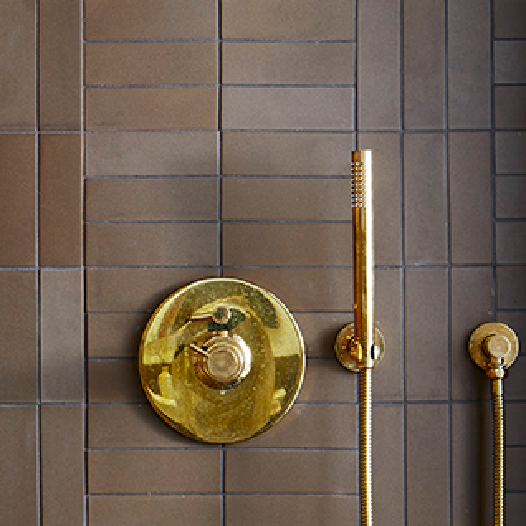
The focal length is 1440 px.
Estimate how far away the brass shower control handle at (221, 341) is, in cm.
175.2
